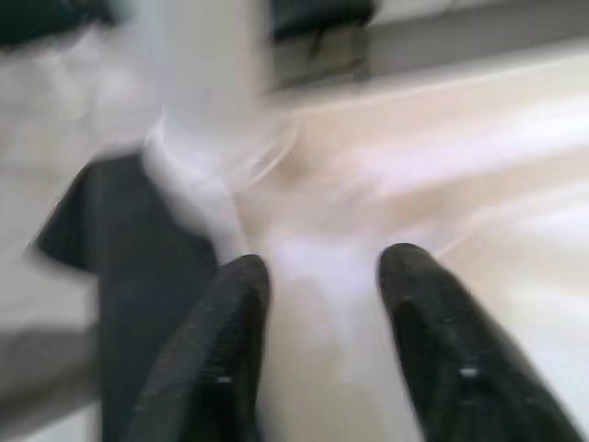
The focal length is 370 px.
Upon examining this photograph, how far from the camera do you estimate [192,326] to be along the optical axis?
6.8cm

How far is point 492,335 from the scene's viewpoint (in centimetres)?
6.3

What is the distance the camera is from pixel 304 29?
0.82m

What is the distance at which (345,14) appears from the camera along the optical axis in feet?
2.75

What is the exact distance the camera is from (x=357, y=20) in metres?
0.85

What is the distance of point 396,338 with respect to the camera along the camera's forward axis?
8.3cm

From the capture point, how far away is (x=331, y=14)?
829 millimetres

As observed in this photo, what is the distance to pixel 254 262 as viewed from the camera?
0.301 feet

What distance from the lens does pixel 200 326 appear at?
0.07 meters
